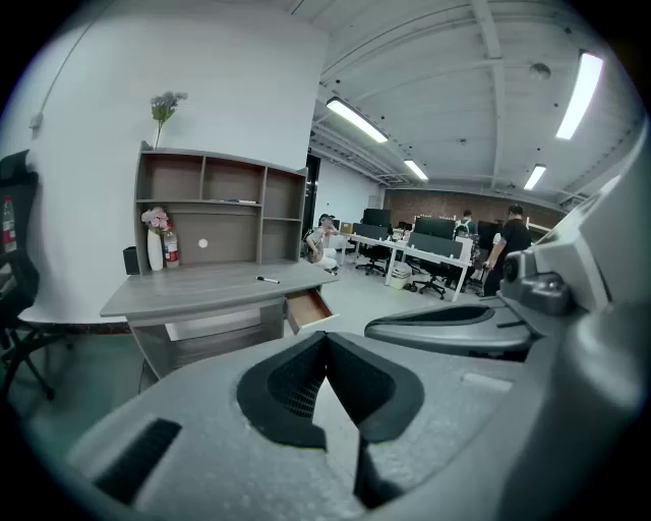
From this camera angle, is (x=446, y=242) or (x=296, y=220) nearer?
(x=296, y=220)

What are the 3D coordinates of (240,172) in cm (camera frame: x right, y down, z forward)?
(-48.3, -48.3, 73.4)

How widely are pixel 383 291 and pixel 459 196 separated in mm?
4330

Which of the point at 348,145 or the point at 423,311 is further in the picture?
the point at 348,145

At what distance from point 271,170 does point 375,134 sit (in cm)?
219.0

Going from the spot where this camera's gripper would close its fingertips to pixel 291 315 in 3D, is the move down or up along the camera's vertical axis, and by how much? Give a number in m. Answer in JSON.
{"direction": "down", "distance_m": 0.197}

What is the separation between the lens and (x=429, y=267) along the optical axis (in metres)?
2.438

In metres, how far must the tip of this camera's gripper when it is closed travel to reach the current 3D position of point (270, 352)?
0.054

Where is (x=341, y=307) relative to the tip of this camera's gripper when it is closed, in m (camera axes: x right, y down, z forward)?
(0.169, 0.541, 1.666)

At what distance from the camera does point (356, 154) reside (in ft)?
11.571

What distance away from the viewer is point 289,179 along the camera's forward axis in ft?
3.041

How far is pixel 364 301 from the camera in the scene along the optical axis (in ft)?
6.504

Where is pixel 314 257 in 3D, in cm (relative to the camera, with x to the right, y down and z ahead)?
(-18.5, -0.3, 244.1)

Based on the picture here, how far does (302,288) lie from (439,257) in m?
2.107

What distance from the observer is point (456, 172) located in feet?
10.354

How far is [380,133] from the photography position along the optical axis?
6.317 feet

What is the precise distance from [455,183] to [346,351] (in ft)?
19.738

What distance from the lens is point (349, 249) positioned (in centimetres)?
453.5

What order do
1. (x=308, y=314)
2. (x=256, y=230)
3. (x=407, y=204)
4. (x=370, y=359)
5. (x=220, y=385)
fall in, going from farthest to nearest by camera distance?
(x=407, y=204) → (x=256, y=230) → (x=308, y=314) → (x=370, y=359) → (x=220, y=385)

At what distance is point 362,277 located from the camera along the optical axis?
115.72 inches

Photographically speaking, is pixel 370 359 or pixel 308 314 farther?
pixel 308 314

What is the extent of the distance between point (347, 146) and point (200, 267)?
386.1cm

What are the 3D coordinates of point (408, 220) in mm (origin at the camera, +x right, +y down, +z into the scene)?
(3021, -1398, 5186)

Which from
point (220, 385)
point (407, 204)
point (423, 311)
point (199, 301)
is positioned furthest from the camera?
point (407, 204)

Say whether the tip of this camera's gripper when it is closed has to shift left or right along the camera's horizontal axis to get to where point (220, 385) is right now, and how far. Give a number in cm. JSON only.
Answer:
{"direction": "left", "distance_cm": 5.0}

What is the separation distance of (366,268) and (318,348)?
355.4cm

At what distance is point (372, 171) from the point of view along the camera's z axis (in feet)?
15.573
